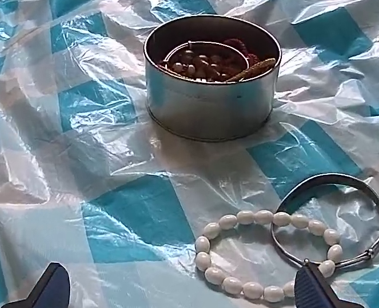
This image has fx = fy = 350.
For pixel column 61, row 290 and pixel column 366, row 176, whose distance to the camera is larger? Answer in a sentence.
Of pixel column 61, row 290 and pixel column 366, row 176, the one sitting further away is pixel column 366, row 176.
distance from camera to pixel column 349, row 151 in inches? Answer in a sentence.
In this image, the depth of pixel column 349, row 151 is roughly 8.4 inches.
In the actual world, pixel column 132, row 49 is how far from pixel column 61, row 290 in inches? Answer in a sentence.
The real-world distance between pixel column 132, row 49 and pixel column 61, row 290 is approximately 9.5 inches.
Note to self: check how much farther pixel column 132, row 49 is from the camera than pixel column 252, row 86. Use inches. Answer in a sentence.
Pixel column 132, row 49 is farther from the camera than pixel column 252, row 86 by 3.5 inches.
What distance is pixel column 367, row 305 from the camera at in inches? Answer in a sentence.
The estimated depth of pixel column 367, row 305 from the camera is 5.5 inches.
